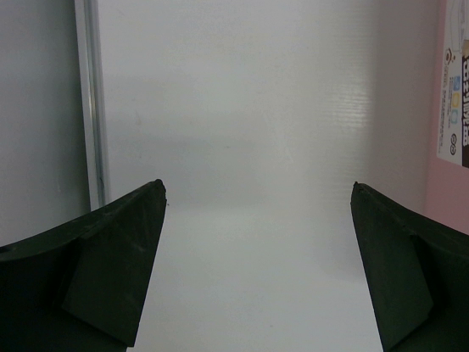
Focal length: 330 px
What's the camera's distance to the metal rail at (x=89, y=72)?
=> About 34.4 centimetres
what sideways move puts the gripper in line with the metal rail at (x=89, y=72)?
=> Left: 18.5 centimetres
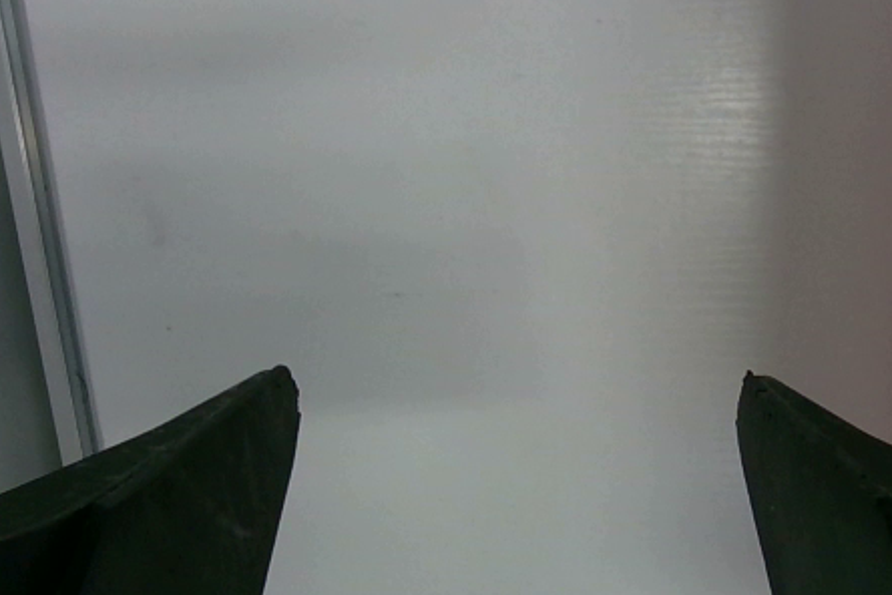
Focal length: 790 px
What's the camera's distance to the metal rail?
=> About 30.5 centimetres
what sideways move puts the gripper in line with the metal rail?
=> Left: 19.8 centimetres
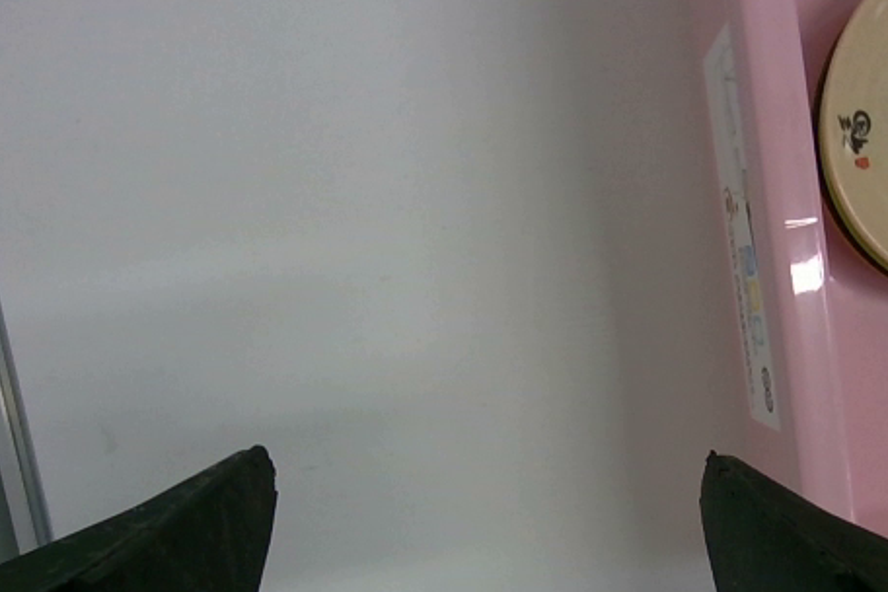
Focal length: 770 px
What's the camera's distance to the bin at (x=772, y=201)?
=> About 20.8 centimetres
what sideways move puts the gripper in line with the bin at (x=772, y=201)?
=> Right: 7.5 centimetres
